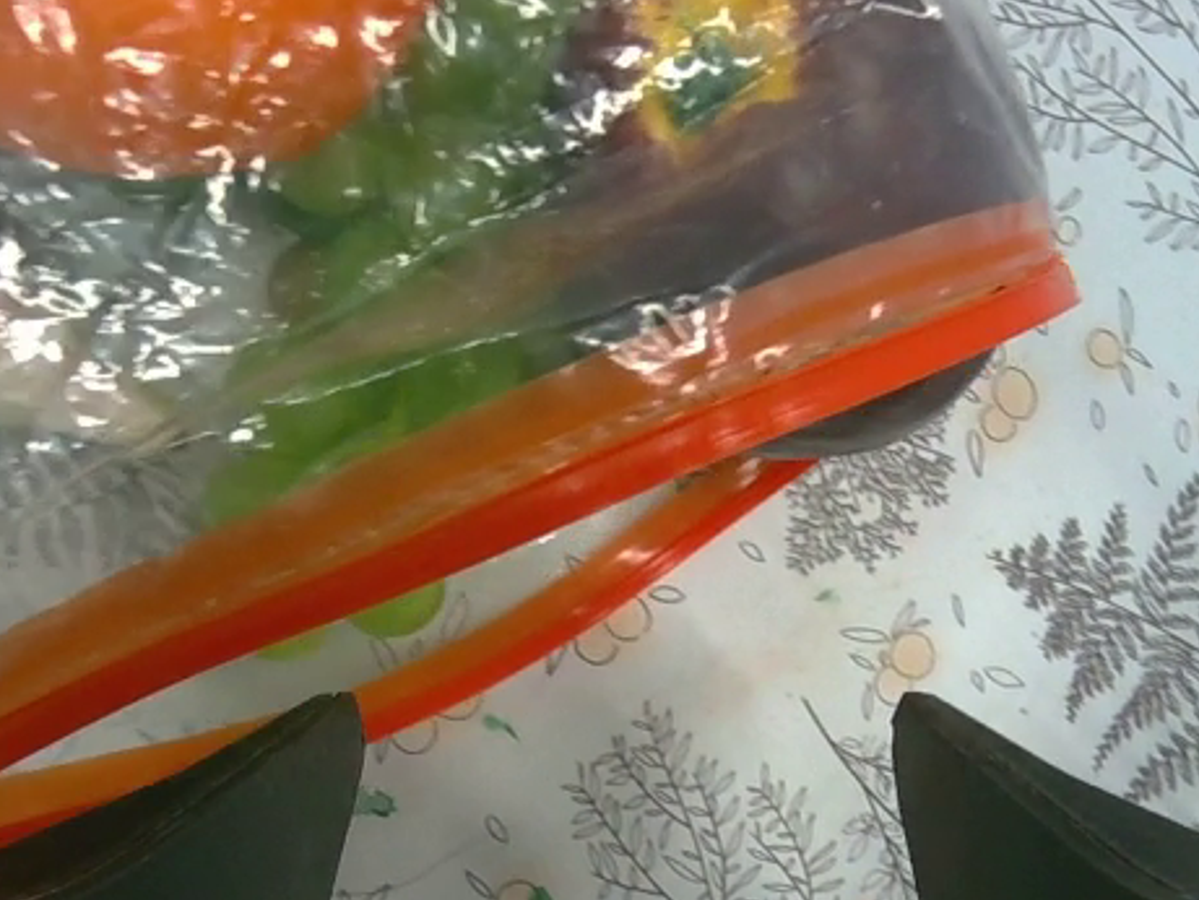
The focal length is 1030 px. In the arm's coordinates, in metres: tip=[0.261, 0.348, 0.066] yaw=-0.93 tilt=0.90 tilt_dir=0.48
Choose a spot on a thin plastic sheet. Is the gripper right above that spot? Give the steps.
Thin plastic sheet: at (248, 271)
Where the gripper would land: (573, 690)
Error right in the picture ~ -0.058 m
Error up in the picture ~ 0.072 m
Picture right, in the arm's axes = (cos(yaw), sin(yaw)) = (cos(-0.93), sin(-0.93)) = (0.598, -0.802)
Picture up, in the arm's axes = (-sin(yaw), cos(yaw)) = (0.802, 0.598)
Move = error right * picture right + error up * picture up = -0.058 * (0.598, -0.802) + 0.072 * (0.802, 0.598) = (0.023, 0.090) m
New position = tip + move = (0.261, 0.348) + (0.023, 0.090) = (0.284, 0.438) m
Length of the move = sqrt(0.023**2 + 0.090**2) = 0.093 m
Lined up (within 0.02 m)? 0.093 >= 0.02, so no
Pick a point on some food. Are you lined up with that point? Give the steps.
Food: at (149, 63)
Where the gripper would land: (573, 690)
Error right in the picture ~ -0.072 m
Error up in the picture ~ 0.101 m
Picture right, in the arm's axes = (cos(yaw), sin(yaw)) = (cos(-0.93), sin(-0.93)) = (0.598, -0.802)
Picture up, in the arm's axes = (-sin(yaw), cos(yaw)) = (0.802, 0.598)
Move = error right * picture right + error up * picture up = -0.072 * (0.598, -0.802) + 0.101 * (0.802, 0.598) = (0.038, 0.118) m
New position = tip + move = (0.261, 0.348) + (0.038, 0.118) = (0.299, 0.466) m
Length of the move = sqrt(0.038**2 + 0.118**2) = 0.124 m
Lined up (within 0.02 m)? 0.124 >= 0.02, so no
